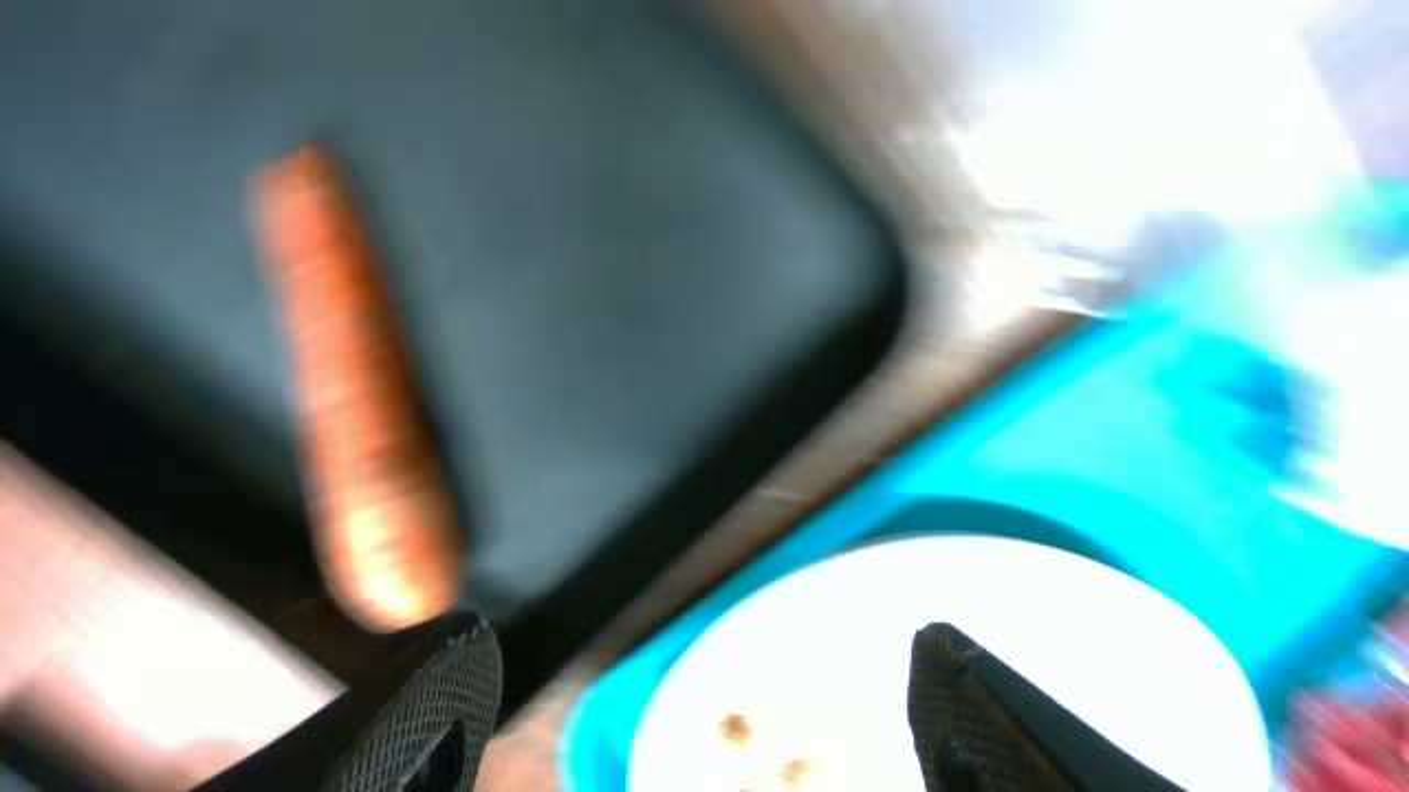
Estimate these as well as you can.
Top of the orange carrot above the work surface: 1.2 inches
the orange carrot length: 5.0 inches
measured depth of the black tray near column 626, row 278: 7.6 inches
